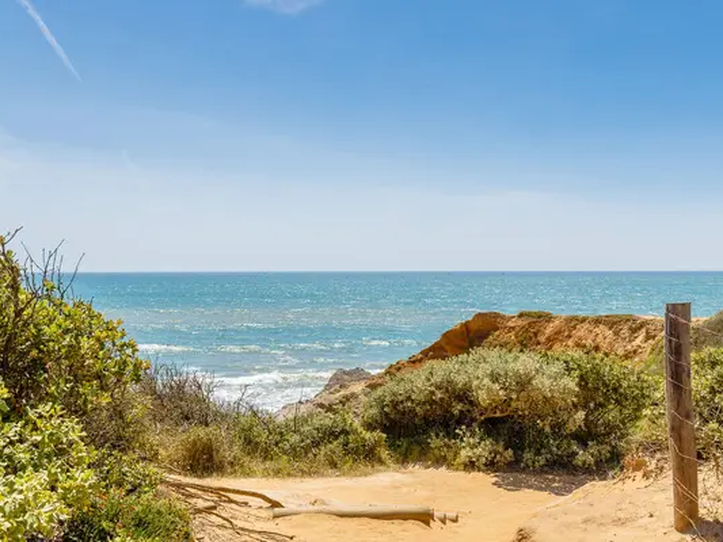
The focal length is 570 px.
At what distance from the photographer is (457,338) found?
77.6 ft

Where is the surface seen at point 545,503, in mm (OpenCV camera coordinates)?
(3118, 3939, 9791)

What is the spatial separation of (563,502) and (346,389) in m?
13.3

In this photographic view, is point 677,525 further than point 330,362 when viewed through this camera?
No

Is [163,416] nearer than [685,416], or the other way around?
[685,416]

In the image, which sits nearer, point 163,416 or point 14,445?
point 14,445

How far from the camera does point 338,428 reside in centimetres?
1308

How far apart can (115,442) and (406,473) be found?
7092 mm

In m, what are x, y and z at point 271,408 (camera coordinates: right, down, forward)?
(-3.67, 5.64, 23.46)

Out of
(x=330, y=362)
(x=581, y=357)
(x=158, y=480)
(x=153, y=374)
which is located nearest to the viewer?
(x=158, y=480)

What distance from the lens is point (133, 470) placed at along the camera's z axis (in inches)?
226

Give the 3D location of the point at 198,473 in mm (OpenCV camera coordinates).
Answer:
(-3165, 3944, 11109)

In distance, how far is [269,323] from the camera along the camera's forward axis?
5975 cm

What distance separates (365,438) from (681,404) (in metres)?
7.44

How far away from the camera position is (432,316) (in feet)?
229

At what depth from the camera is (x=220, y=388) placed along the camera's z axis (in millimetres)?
26745

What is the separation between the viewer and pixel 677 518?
6.50 meters

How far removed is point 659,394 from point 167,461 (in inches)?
343

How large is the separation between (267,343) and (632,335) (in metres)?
27.9

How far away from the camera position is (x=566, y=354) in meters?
13.6

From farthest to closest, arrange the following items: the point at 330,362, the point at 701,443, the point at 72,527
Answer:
the point at 330,362 → the point at 701,443 → the point at 72,527

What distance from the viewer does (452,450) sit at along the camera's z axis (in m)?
12.1

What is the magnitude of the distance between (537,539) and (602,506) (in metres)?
1.37
